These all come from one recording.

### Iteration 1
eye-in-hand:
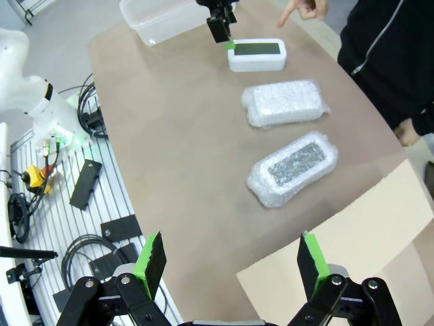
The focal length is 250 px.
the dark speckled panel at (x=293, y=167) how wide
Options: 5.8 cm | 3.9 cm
3.9 cm

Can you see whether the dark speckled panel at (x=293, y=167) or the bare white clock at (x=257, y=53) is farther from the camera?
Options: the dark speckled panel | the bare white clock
the bare white clock


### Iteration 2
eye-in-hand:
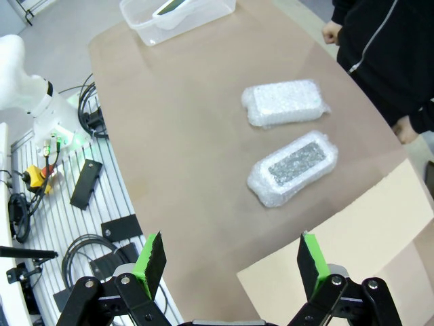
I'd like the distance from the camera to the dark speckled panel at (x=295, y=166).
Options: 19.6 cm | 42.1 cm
42.1 cm


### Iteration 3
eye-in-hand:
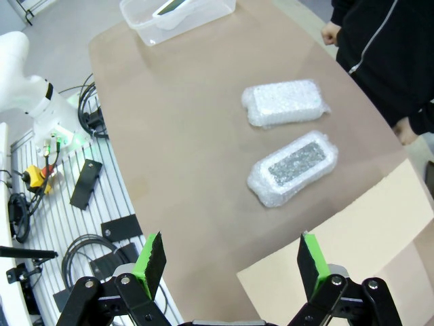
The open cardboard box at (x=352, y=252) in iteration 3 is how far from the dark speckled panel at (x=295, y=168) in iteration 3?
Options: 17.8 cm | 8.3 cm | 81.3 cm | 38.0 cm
17.8 cm

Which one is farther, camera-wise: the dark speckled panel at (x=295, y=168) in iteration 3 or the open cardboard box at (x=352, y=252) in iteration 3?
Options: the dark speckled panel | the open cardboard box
the dark speckled panel

